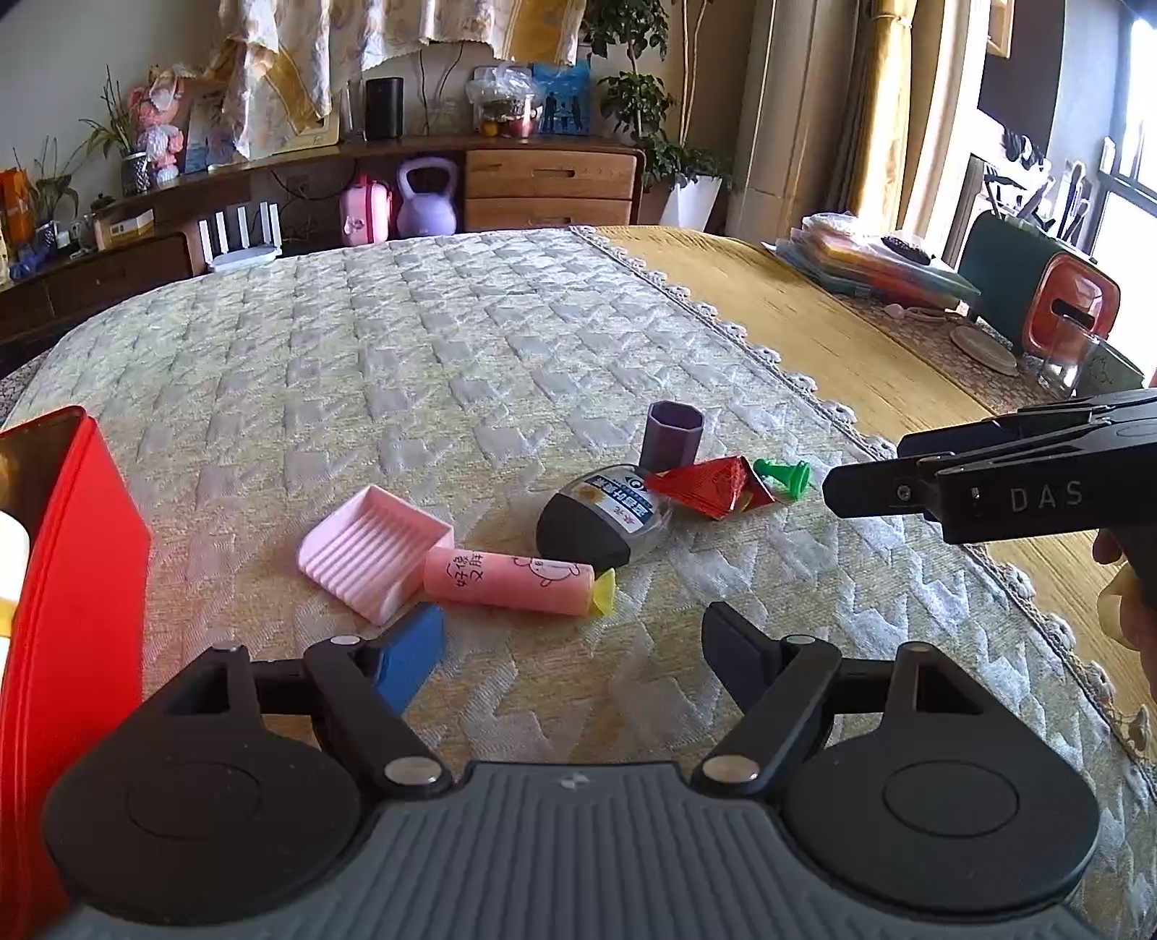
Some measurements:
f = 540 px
I need the 3D location of the pink tube in the camera's coordinate frame (x right, y down, z forward). What is it in centimeters? -> (-2.0, 2.9, 16.2)
What is the 3D position of the purple hexagonal cup relative to the camera, given as x, y, z in centimeters with axes x right, y down, z forward? -> (3.7, -1.7, 19.5)
With axes x right, y down, z forward, give the vector in centimeters that goes from the camera to the dark bottle. -> (0.6, 1.5, 18.3)
quick one: x, y, z of the red wrapper from the camera in centimeters? axes x right, y down, z forward. -> (5.1, 0.0, 19.2)
